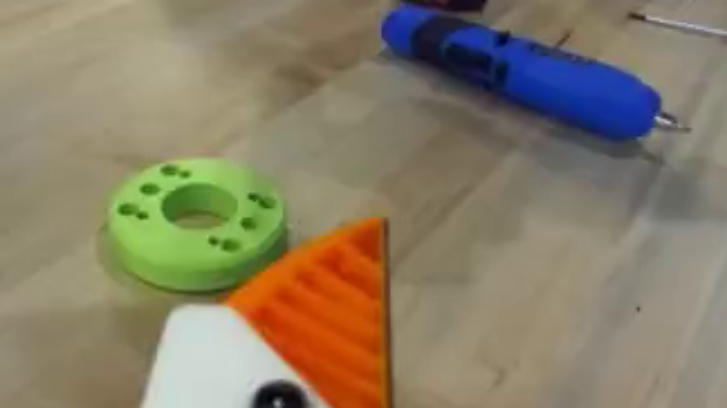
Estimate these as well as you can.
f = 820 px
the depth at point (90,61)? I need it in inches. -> roughly 22.0 inches
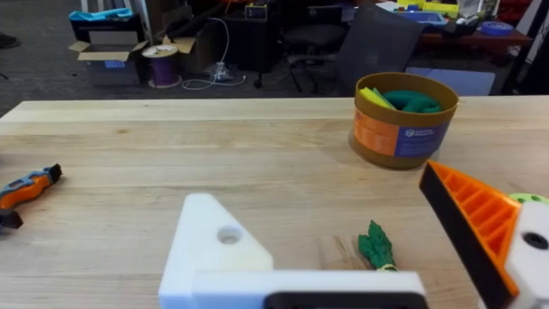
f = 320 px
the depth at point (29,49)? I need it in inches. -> roughly 143.4 inches
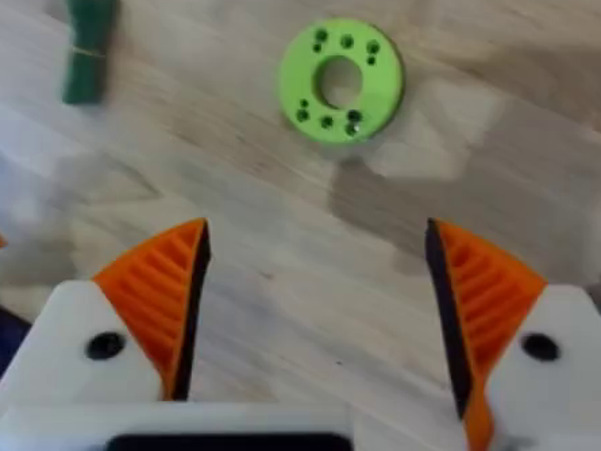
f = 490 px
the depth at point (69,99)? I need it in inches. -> roughly 16.0 inches
